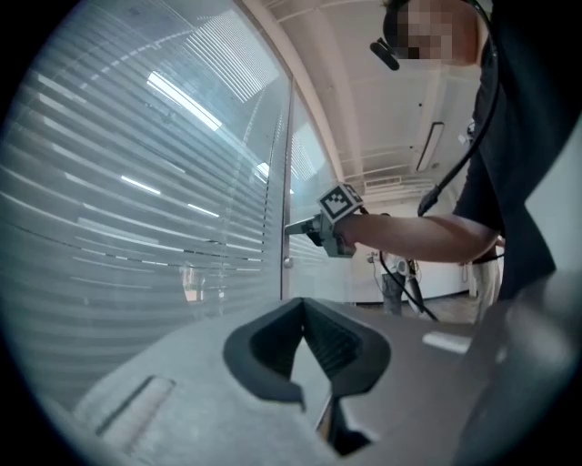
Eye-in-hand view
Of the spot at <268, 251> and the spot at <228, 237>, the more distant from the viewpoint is the spot at <268, 251>.
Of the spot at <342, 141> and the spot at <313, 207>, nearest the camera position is the spot at <313, 207>.
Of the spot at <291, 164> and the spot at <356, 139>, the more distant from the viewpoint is the spot at <356, 139>.
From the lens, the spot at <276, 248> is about 341 millimetres away.
